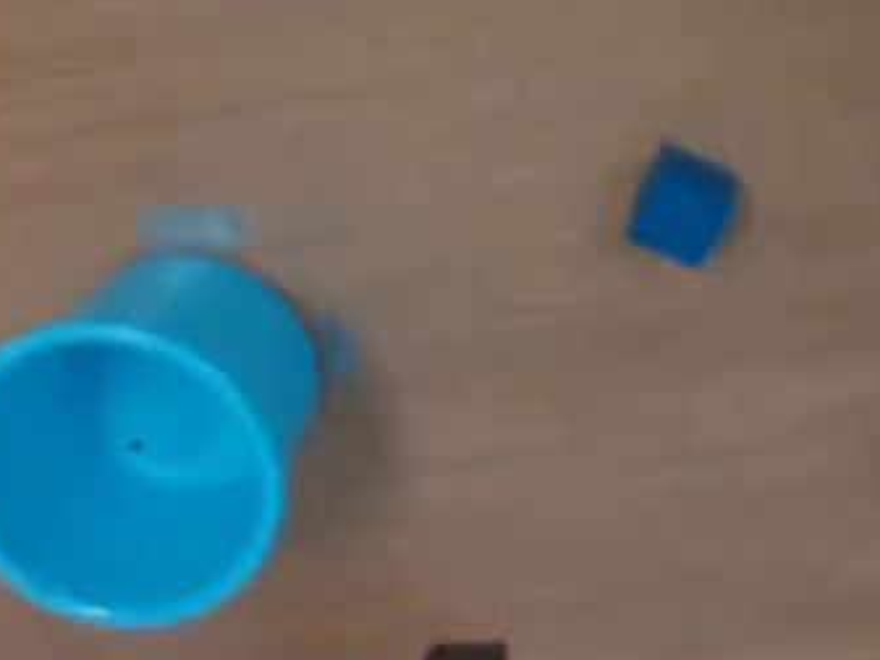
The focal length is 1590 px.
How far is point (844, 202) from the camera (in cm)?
49.9
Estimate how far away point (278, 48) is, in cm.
49.7
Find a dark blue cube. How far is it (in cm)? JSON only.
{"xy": [687, 192], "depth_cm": 47.5}
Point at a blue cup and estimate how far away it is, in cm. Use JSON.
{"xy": [119, 441], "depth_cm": 54.0}
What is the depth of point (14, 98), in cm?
50.9
